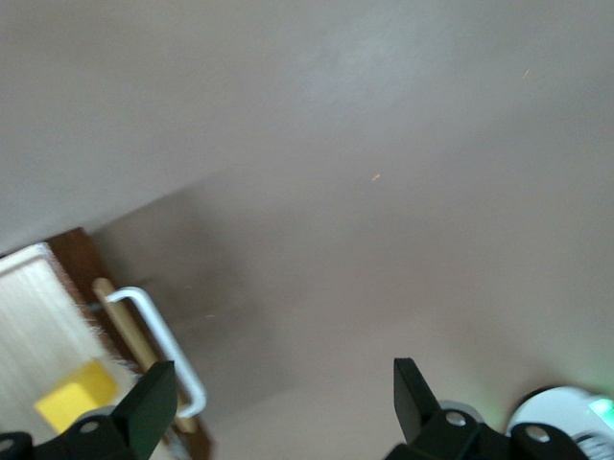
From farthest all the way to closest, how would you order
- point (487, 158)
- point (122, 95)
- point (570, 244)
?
point (570, 244) → point (487, 158) → point (122, 95)

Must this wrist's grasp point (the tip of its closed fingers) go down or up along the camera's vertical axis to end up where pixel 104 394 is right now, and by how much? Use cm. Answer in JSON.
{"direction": "down", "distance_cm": 11.8}

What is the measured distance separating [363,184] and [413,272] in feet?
0.50

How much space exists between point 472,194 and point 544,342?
282mm

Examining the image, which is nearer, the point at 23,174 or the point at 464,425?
the point at 464,425

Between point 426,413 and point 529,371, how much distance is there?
0.61 metres

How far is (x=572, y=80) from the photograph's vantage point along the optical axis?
50.3 centimetres

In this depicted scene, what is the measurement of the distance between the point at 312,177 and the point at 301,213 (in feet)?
0.17

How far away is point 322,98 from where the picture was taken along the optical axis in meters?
0.49

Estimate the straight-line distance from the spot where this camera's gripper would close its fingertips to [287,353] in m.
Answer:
0.42

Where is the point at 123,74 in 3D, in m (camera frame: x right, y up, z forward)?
(-0.235, 0.199, 0.464)

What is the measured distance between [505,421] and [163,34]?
0.78 metres

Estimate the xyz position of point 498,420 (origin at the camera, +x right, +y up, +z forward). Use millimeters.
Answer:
(320, -320, 622)

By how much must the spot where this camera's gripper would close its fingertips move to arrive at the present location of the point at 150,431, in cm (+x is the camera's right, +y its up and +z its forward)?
(-4.3, -0.8, -3.9)

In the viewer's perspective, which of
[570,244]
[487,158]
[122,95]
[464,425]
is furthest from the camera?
[570,244]

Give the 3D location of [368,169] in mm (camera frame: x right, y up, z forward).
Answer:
(82, 86, 512)

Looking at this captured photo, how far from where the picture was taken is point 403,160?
512mm

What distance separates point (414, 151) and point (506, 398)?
1.446 feet

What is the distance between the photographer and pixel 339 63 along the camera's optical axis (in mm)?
479

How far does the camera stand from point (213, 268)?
52.9 cm

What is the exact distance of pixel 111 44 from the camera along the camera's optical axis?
456mm

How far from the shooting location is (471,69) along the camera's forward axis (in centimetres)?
49.1

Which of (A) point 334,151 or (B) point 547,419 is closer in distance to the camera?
(A) point 334,151

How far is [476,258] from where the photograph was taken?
55.2cm

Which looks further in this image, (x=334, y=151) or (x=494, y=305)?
(x=494, y=305)

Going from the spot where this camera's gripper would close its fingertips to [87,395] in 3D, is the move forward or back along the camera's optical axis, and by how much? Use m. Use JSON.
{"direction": "forward", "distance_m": 0.221}

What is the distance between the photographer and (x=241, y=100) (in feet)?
1.58
